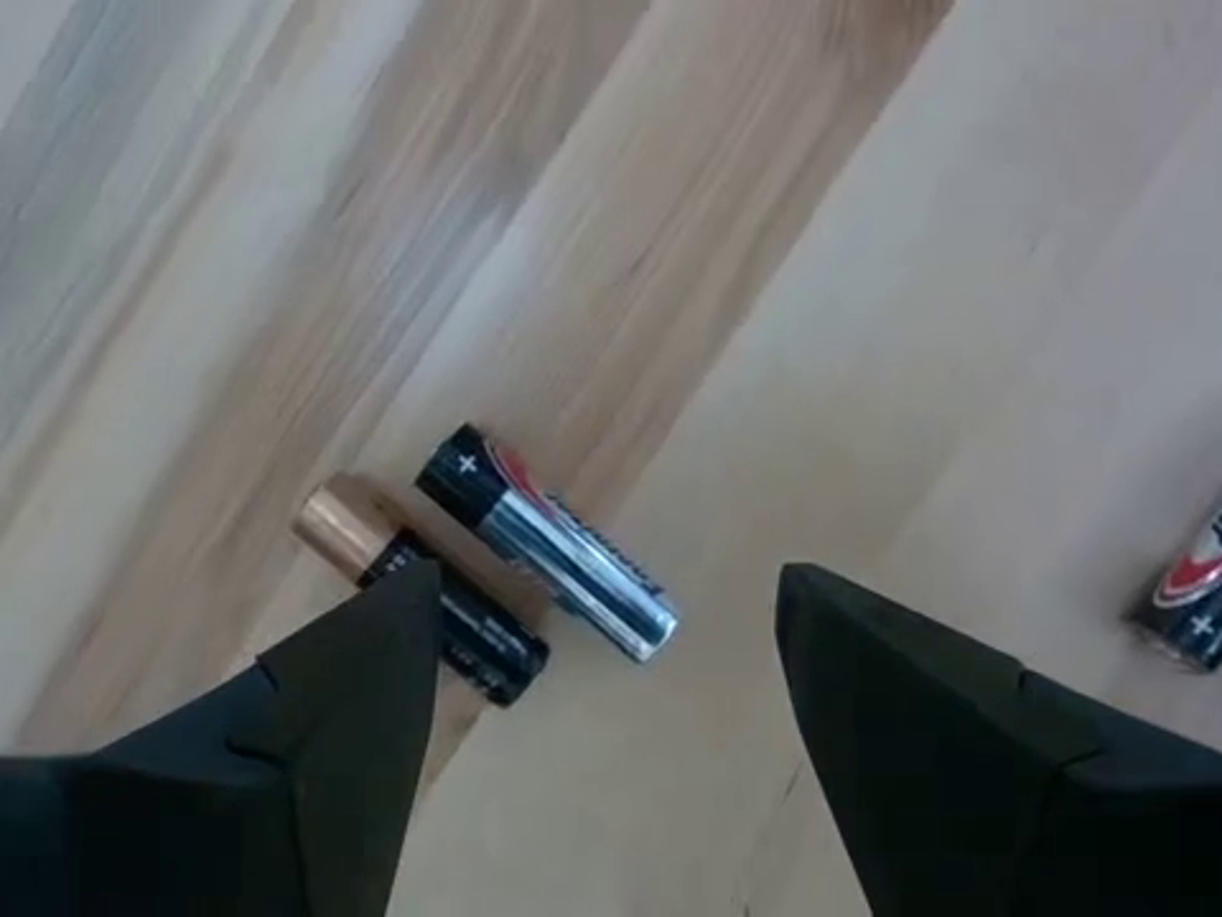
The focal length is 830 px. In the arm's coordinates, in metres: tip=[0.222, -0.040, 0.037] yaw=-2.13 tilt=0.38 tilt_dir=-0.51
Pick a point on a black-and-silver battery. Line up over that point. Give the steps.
Black-and-silver battery: at (479, 485)
Spot straight below the gripper: (599, 584)
Gap right in the image: about -0.020 m
Gap up in the image: about 0.017 m
Image right, in the arm's axes = (cos(yaw), sin(yaw)) = (cos(-2.13), sin(-2.13)) = (-0.531, -0.848)
Image up, in the arm's axes = (-sin(yaw), cos(yaw)) = (0.848, -0.531)
Move = gap right * image right + gap up * image up = -0.020 * (-0.531, -0.848) + 0.017 * (0.848, -0.531) = (0.025, 0.008) m
Goal = tip + move = (0.222, -0.040) + (0.025, 0.008) = (0.247, -0.032) m
Distance to move = sqrt(0.025^2 + 0.008^2) = 0.026 m
Lined up before the move (within 0.02 m)? 0.026 >= 0.02, so no
